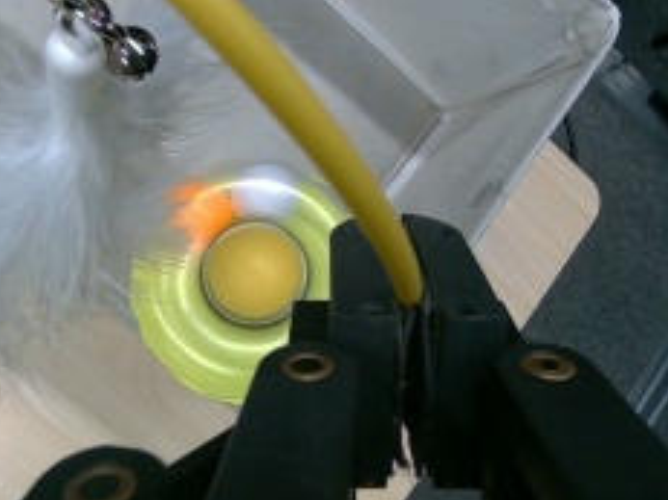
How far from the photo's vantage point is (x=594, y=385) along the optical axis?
0.07 metres

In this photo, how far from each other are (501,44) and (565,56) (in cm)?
5.5

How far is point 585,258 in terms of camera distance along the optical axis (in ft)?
4.12

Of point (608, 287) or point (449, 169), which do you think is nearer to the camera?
point (449, 169)

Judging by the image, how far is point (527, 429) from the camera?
2.53 inches

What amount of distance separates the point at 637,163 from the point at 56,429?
123.5 centimetres

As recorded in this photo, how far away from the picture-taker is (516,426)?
0.07 meters

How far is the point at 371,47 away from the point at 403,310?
435mm

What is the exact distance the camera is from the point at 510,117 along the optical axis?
370 millimetres

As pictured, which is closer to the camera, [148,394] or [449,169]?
[449,169]

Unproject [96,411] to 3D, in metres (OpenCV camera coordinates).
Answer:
(-0.162, 0.110, 0.430)

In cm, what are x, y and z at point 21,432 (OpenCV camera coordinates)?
(-20.7, 12.1, 41.7)

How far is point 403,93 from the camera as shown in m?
0.50

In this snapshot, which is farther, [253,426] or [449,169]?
[449,169]

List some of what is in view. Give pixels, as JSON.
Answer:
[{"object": "yellow wand", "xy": [279, 70]}, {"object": "small bell", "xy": [134, 53]}]

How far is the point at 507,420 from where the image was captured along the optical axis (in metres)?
0.07

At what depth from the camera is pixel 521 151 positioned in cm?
31.7
